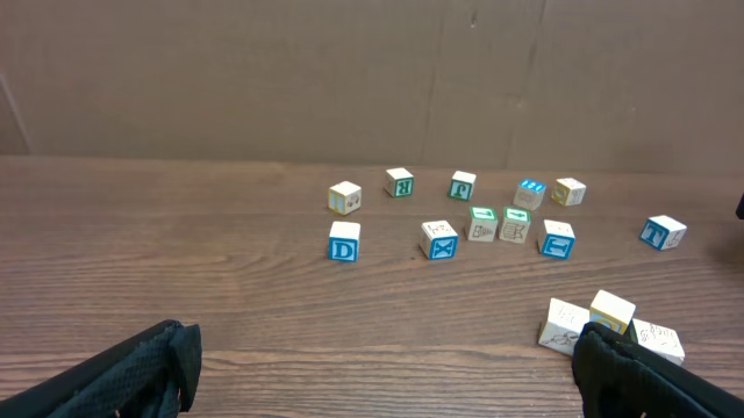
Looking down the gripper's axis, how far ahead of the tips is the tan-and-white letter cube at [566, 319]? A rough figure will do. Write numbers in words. six inches
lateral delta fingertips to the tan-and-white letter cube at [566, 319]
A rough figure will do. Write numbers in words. right by six inches
